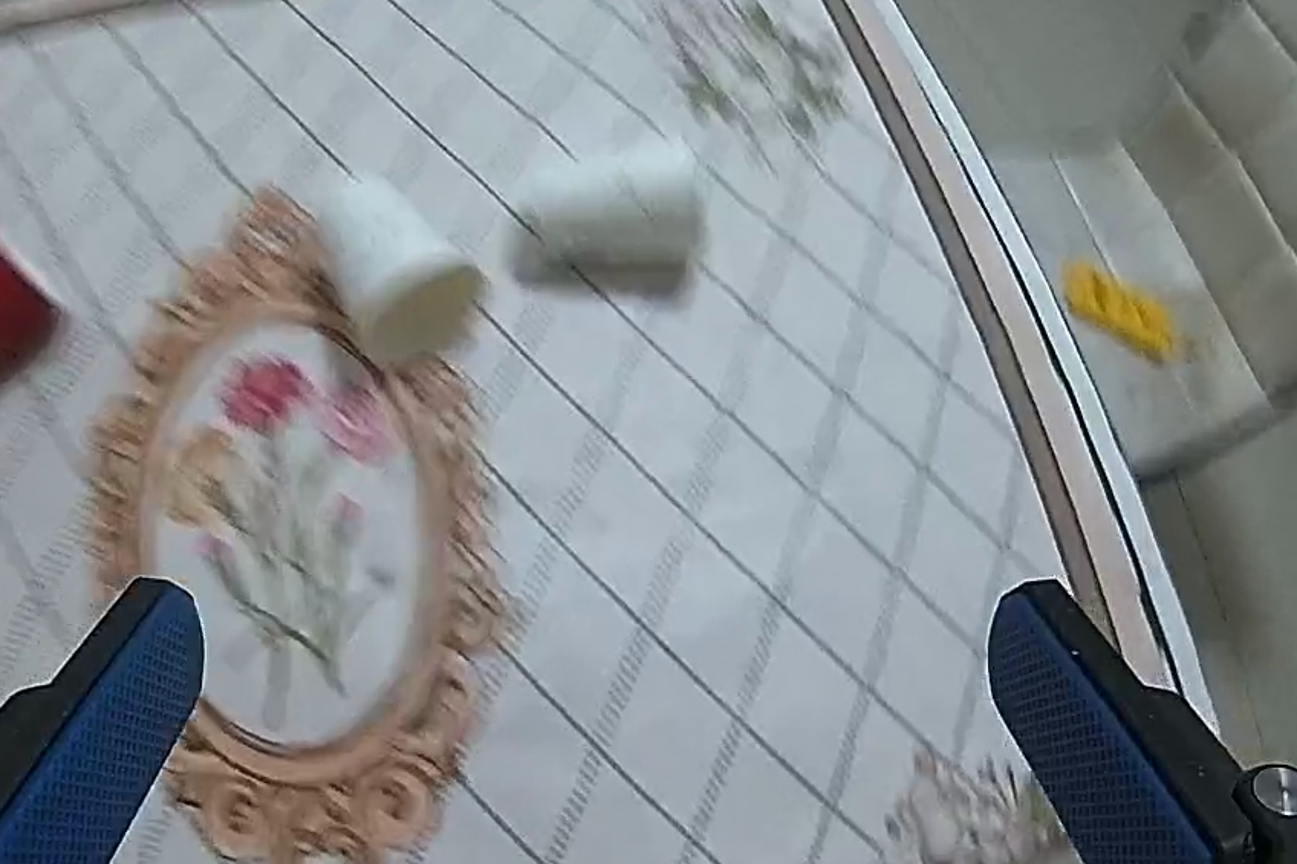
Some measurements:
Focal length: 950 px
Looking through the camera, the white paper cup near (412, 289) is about 454 millimetres away.
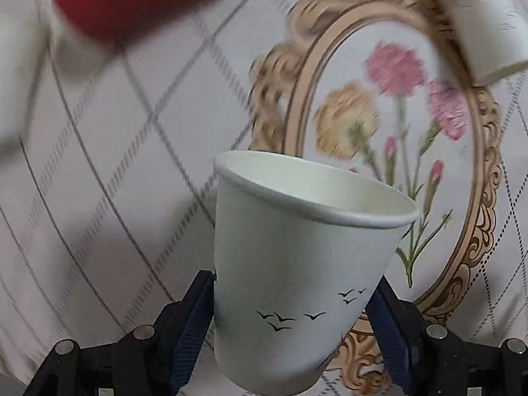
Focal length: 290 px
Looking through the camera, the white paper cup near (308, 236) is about 71 millimetres away.
